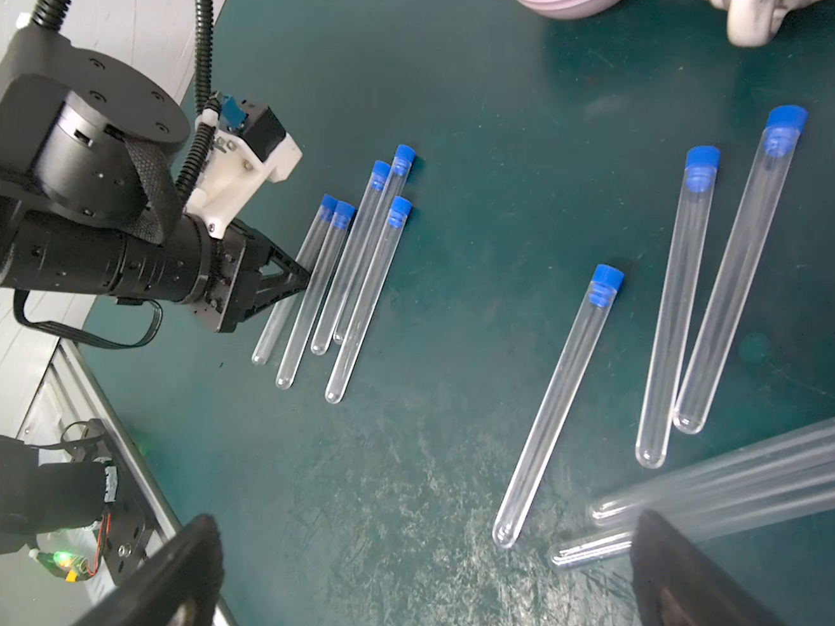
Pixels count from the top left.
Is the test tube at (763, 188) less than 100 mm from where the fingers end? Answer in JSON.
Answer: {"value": false}
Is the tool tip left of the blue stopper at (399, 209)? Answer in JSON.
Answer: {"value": false}
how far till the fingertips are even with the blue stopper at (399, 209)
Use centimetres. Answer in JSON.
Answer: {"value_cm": 28.2}
